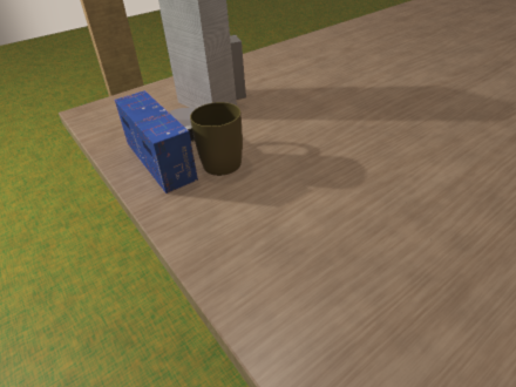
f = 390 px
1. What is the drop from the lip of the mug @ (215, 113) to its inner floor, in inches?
approx. 3.8 inches
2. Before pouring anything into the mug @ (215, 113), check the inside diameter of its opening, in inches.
approx. 3.0 inches
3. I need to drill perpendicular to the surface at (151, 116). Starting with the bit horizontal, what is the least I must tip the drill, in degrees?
approx. 90 deg
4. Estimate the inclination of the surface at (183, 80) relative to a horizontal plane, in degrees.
approx. 90 deg
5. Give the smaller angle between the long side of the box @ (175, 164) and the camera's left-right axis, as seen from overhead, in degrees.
approx. 56 deg
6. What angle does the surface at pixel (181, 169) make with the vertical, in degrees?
approx. 0 deg
